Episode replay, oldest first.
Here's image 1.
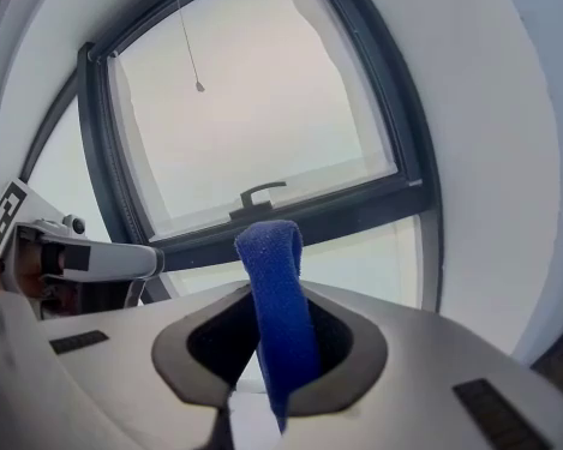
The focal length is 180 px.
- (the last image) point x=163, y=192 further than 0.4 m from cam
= Yes.
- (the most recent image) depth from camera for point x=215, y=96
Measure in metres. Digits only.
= 0.40
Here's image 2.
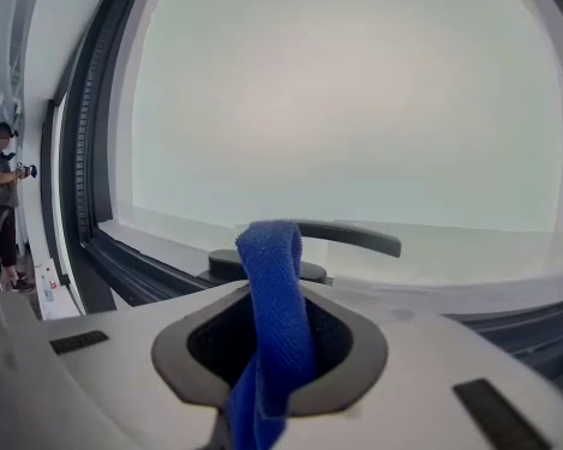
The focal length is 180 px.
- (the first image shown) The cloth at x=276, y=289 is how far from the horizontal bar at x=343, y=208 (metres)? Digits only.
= 0.35
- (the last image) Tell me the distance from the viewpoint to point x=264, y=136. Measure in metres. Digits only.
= 0.17
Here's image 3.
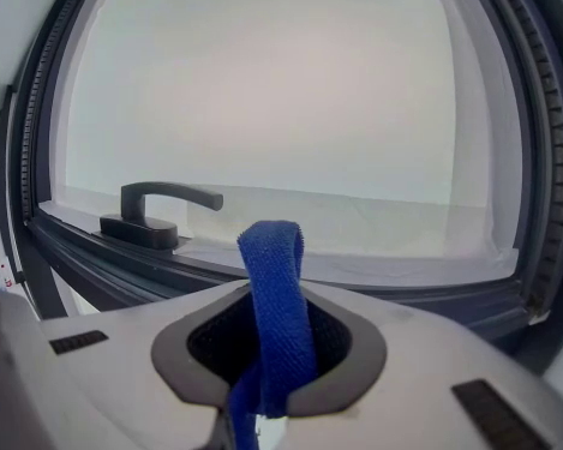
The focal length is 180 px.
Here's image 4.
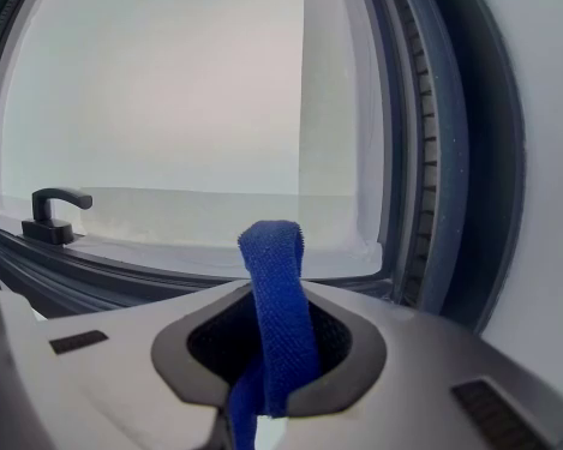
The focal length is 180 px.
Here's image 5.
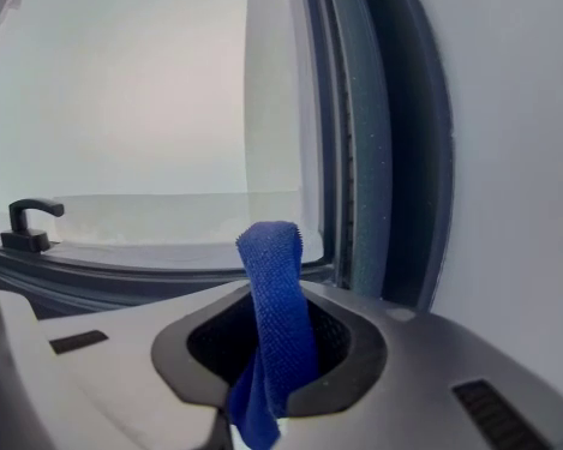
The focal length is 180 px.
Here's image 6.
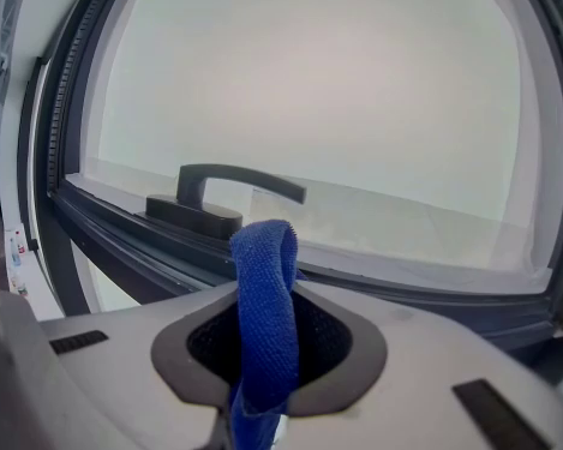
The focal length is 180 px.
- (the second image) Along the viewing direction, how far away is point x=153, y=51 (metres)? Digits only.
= 0.20
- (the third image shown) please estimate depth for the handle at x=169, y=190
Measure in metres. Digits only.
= 0.14
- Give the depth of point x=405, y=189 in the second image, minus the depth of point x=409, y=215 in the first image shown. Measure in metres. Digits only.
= -0.25
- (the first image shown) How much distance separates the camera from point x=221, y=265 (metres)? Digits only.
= 0.55
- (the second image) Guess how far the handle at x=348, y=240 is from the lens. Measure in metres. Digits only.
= 0.13
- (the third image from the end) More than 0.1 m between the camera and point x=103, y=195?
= Yes.
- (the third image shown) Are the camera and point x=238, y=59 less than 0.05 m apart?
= No.
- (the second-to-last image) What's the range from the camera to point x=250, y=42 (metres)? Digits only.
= 0.13
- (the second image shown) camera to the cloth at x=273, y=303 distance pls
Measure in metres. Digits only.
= 0.07
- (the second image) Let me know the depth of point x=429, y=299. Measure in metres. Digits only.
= 0.13
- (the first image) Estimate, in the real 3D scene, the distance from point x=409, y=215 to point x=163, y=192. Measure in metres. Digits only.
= 0.71
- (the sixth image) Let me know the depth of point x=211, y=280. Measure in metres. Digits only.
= 0.13
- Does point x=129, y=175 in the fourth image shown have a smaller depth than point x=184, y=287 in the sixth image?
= No.
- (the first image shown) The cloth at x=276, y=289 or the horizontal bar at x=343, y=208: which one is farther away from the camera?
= horizontal bar
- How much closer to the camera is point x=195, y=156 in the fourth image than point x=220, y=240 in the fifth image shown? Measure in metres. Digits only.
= 0.04
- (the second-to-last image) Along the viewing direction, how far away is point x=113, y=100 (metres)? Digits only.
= 0.12
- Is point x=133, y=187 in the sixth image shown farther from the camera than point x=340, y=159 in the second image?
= Yes.
